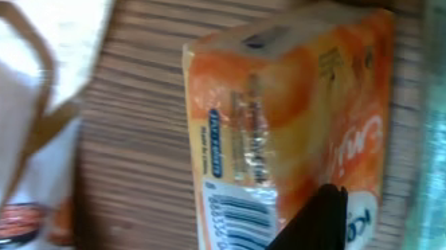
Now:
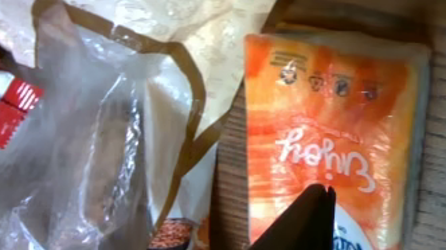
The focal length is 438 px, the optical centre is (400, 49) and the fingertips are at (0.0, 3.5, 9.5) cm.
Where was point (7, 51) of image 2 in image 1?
out of view
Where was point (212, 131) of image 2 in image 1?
[70, 105]
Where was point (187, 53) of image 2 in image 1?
[22, 15]
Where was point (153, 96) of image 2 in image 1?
out of view
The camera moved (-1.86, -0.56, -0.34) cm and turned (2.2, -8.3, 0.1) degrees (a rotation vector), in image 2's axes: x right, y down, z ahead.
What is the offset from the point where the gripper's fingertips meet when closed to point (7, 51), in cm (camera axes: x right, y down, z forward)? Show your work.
In image 1: out of view, so can't triangulate
Estimated depth ≈ 15.1 cm
Right of the camera ≈ -13.8 cm
Down from the camera ≈ 0.1 cm
Offset = (right, down, depth) - fingertips = (-13.8, 0.1, 15.1) - (0.0, 3.5, 9.5) = (-13.8, -3.4, 5.6) cm
Between the fingers? no
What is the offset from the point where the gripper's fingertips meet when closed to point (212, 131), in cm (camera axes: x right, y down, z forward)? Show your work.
In image 1: (70, 105)
Lens distortion: small
Corrected for the turn = (70, 105) rotated by (-2.2, 8.3, -0.1) degrees = (159, 117)
Parallax in x = 159 - 212 = -53 px
Pixels from centre = 159 - 400 = -241 px
Depth = (focal length × move right - pixels from centre × move ahead) / parallax = (438 × (-1.86) - (-241) × (-0.34)) / (-53) = (-814.68 - 81.94) / (-53) = -896.62 / (-53) = 16.9 cm
Right of the camera = (x - centre x) × depth / focal length = (212 - 400) × 16.9 / 438 = -7.3 cm
Down from the camera = (y - centre y) × depth / focal length = (131 - 49) × 16.9 / 438 = 3.2 cm
Offset = (right, down, depth) - fingertips = (-7.3, 3.2, 16.9) - (0.0, 3.5, 9.5) = (-7.3, -0.3, 7.4) cm
Between the fingers? no
